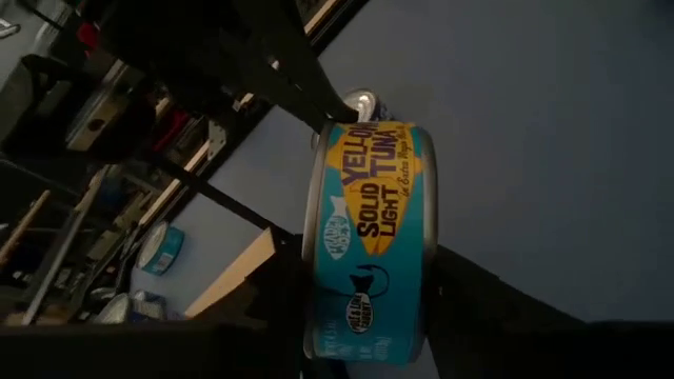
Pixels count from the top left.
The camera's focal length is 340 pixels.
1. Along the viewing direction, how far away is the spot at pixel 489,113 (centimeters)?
26.4 cm
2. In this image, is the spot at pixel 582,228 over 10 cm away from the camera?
yes
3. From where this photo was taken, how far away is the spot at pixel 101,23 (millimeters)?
124 mm
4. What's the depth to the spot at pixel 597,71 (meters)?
0.222 m
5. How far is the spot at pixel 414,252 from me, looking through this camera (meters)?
0.086 m
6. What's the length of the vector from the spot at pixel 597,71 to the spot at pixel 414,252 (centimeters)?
22.4 cm
